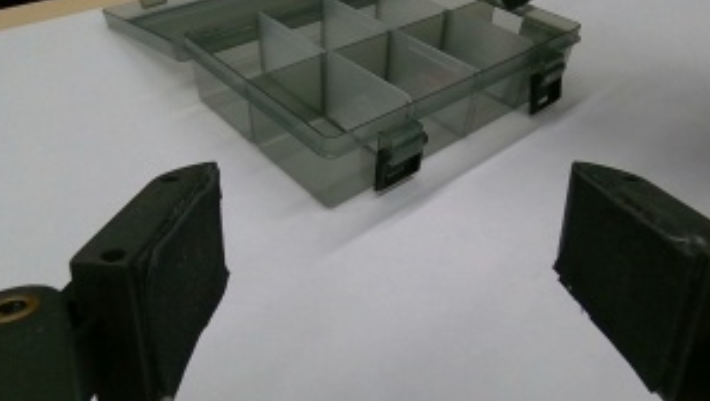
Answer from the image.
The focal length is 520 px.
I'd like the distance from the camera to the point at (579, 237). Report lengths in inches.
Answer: around 4.1 inches
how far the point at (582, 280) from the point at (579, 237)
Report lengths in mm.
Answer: around 9 millimetres
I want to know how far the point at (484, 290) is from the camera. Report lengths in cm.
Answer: around 20.7 centimetres
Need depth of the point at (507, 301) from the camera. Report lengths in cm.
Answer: around 20.4 centimetres
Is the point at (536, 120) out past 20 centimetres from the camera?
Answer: yep
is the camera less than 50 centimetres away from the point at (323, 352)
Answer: yep
